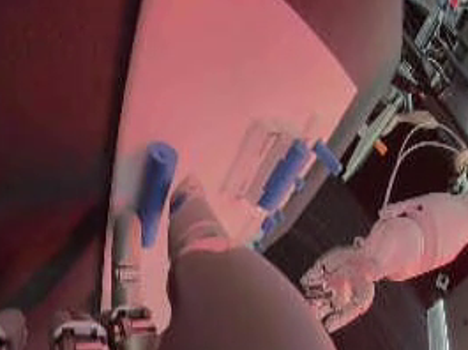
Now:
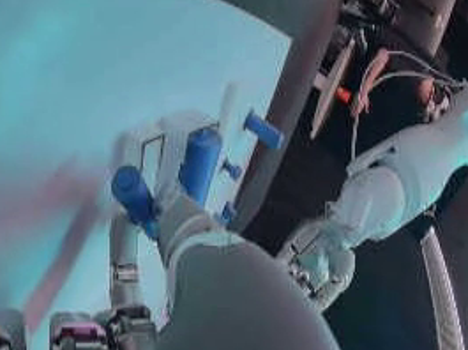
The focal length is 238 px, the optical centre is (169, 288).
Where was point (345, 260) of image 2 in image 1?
[366, 288]
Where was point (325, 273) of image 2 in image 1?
[348, 295]
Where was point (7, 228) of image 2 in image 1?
[180, 147]
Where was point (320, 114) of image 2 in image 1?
[356, 159]
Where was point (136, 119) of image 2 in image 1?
[264, 115]
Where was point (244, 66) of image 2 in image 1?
[324, 103]
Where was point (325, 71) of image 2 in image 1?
[369, 122]
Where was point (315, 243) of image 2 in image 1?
[343, 267]
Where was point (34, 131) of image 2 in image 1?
[223, 90]
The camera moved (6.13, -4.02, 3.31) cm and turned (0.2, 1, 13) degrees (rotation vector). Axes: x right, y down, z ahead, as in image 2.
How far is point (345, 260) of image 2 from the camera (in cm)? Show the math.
Match in image 1: (366, 288)
Lens distortion: too large to triangulate
Depth by eye ≈ 31.1 cm
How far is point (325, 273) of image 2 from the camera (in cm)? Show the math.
Match in image 1: (348, 295)
Lens distortion: too large to triangulate
Depth by eye ≈ 32.5 cm
